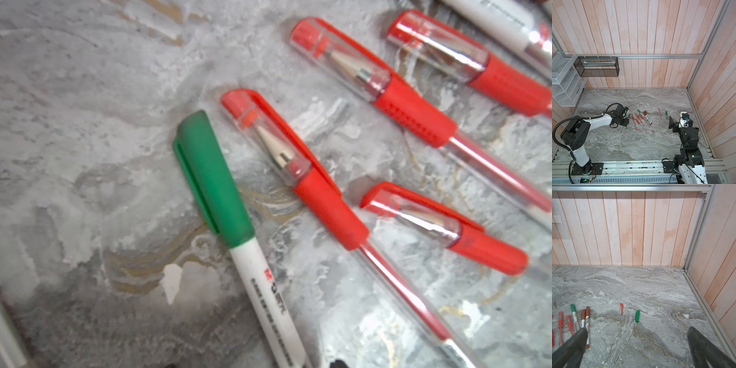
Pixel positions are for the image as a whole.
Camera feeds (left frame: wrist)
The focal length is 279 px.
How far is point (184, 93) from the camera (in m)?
0.10
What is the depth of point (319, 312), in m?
0.10
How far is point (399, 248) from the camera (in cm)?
10.7
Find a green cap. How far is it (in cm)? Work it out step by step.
Pixel: (213, 178)
Edges: (185, 119), (237, 245)
Span in the image = √((237 - 185)² + (245 - 119)²) = 136 px
Real span ≈ 4.2 cm
Distance from the camera = focal length × real span / span in the image = 279 × 4.2 / 136 = 8.6 cm
